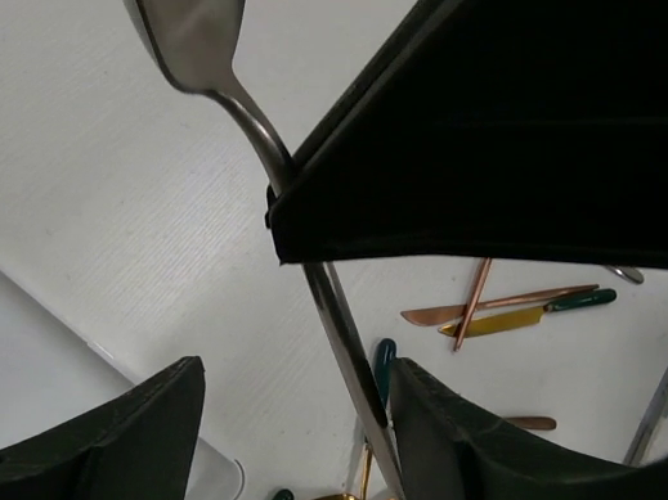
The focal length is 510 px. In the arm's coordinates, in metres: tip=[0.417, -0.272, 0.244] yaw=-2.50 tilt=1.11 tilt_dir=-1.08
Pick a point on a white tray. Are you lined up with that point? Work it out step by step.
White tray: pixel (21, 375)
Going straight down, the gripper lands at: (213, 396)
Error right in the image ≈ -0.123 m
Error up in the image ≈ 0.012 m
Image right, in the arm's axes = (cos(yaw), sin(yaw)) = (cos(-2.50), sin(-2.50)) = (-0.801, -0.598)
Image up, in the arm's axes = (-sin(yaw), cos(yaw)) = (0.598, -0.801)
Move = error right × image right + error up × image up = -0.123 × (-0.801, -0.598) + 0.012 × (0.598, -0.801) = (0.106, 0.064) m
Target = tip + move = (0.417, -0.272) + (0.106, 0.064) = (0.523, -0.208) m
Distance to move = √(0.106² + 0.064²) = 0.124 m
Lined up (within 0.02 m)? 0.124 ≥ 0.02, so no
